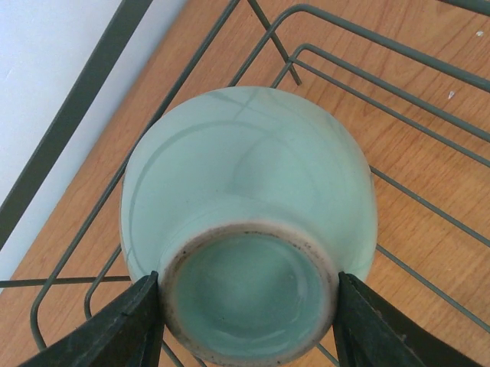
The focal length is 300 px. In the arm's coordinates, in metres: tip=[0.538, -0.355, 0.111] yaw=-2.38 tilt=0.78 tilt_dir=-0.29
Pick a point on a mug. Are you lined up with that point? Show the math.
Mug: at (249, 202)
Spot straight below the gripper: (246, 293)
Offset right in the picture: about 0.007 m
Offset up in the picture: about 0.028 m
Picture right, in the arm's axes = (cos(yaw), sin(yaw)) = (cos(-2.38), sin(-2.38)) = (-0.724, -0.690)
Picture up, in the arm's axes = (-sin(yaw), cos(yaw)) = (0.690, -0.724)
Move = offset right * picture right + offset up * picture up = 0.007 * (-0.724, -0.690) + 0.028 * (0.690, -0.724) = (0.014, -0.025) m
New position = tip + move = (0.538, -0.355) + (0.014, -0.025) = (0.552, -0.380) m
Length of the move = sqrt(0.014^2 + (-0.025)^2) = 0.029 m
Lined up (within 0.02 m)? 0.029 >= 0.02, so no
